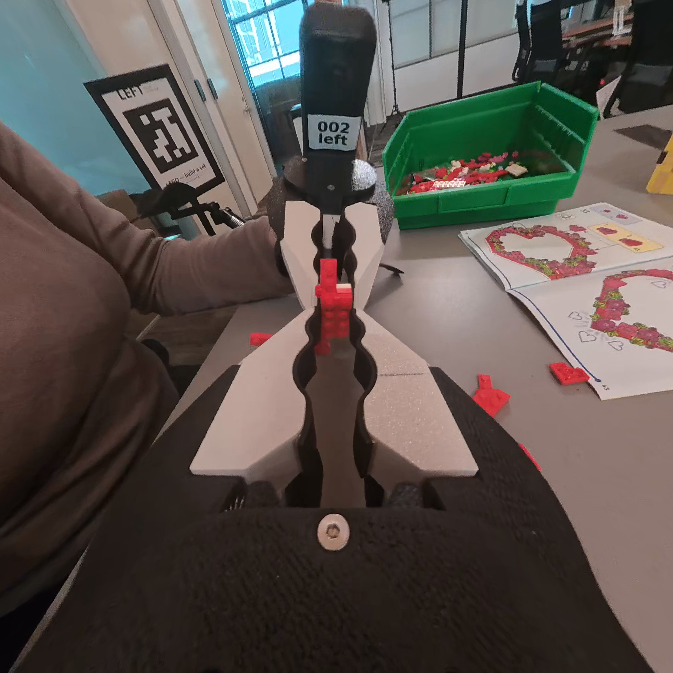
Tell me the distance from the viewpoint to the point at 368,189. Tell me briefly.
Along the camera's viewing axis, the point at 368,189 is 213 millimetres out.
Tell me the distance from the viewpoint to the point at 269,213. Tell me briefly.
Along the camera's viewing axis, the point at 269,213 is 196 millimetres out.
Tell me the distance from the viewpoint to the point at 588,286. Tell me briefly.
Along the camera's viewing axis, the point at 588,286 is 242 millimetres out.
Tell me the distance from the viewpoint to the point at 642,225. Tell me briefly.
Along the camera's viewing axis, the point at 642,225 is 291 millimetres out.
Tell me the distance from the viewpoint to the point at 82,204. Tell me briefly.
Along the camera's viewing axis, the point at 82,204 is 305 millimetres out.
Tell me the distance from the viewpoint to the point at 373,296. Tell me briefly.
Along the camera's viewing axis, the point at 373,296 is 312 millimetres out.
